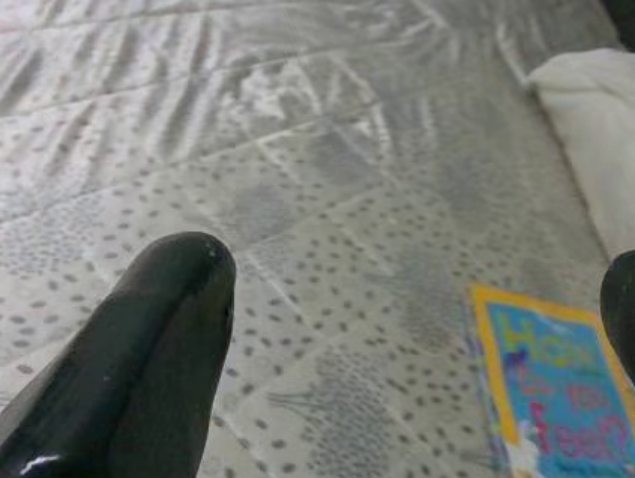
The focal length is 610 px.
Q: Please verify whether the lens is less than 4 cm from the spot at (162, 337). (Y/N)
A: N
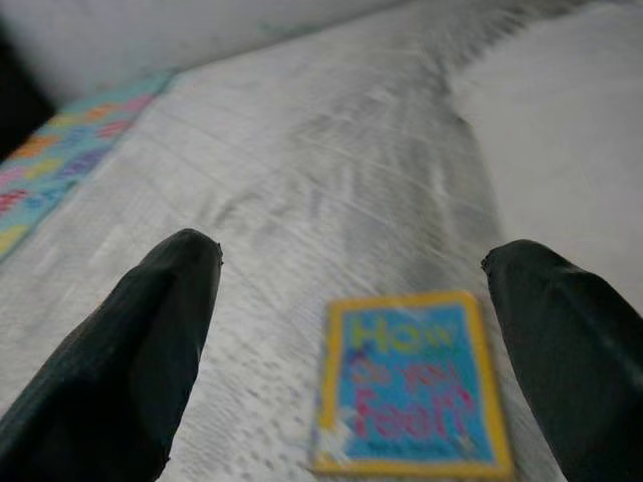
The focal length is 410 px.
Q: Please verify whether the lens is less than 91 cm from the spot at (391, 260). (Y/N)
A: Y
